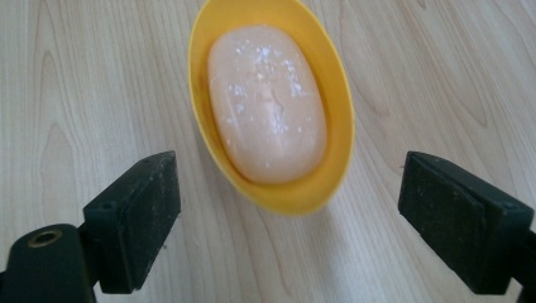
The real-world width of the peach-coloured soap bar is close to 5.4 centimetres.
The peach-coloured soap bar sits 13.4 centimetres from the camera.
The actual length of the peach-coloured soap bar is close to 8.6 centimetres.
